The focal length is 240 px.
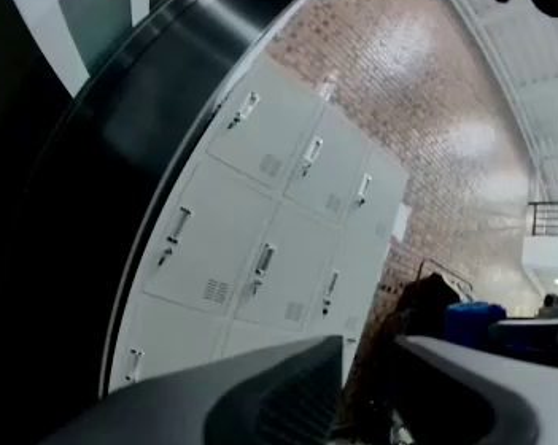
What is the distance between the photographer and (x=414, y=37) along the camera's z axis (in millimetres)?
1764

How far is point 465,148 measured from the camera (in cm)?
197.7

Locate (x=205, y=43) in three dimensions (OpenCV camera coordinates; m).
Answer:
(-0.217, -0.454, 0.570)

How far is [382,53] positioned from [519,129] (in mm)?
3782

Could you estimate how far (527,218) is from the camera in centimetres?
274.9

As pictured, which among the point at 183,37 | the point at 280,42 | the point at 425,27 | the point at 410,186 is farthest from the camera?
the point at 425,27

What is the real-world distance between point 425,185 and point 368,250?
1154 millimetres

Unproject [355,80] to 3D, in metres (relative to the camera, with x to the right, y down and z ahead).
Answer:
(0.472, -1.002, 1.480)

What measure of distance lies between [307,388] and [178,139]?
23.50 inches

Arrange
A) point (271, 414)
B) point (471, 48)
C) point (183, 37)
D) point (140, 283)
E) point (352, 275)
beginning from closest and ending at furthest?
point (271, 414) → point (183, 37) → point (140, 283) → point (352, 275) → point (471, 48)

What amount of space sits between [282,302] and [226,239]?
0.285 meters

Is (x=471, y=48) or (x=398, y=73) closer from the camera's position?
(x=398, y=73)

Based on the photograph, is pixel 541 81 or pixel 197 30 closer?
pixel 197 30

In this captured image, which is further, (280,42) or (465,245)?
(465,245)

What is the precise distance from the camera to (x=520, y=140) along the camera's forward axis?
282.3cm

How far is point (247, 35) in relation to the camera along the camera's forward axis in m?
0.607

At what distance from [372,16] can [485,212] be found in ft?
7.922

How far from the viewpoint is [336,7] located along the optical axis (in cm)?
145.0

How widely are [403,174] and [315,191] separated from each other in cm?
51.8

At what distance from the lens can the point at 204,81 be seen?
57.4cm

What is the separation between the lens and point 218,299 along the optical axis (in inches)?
29.72

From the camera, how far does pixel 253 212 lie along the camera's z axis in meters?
0.807

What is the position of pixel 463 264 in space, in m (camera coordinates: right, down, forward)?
(1.773, 0.426, 1.865)
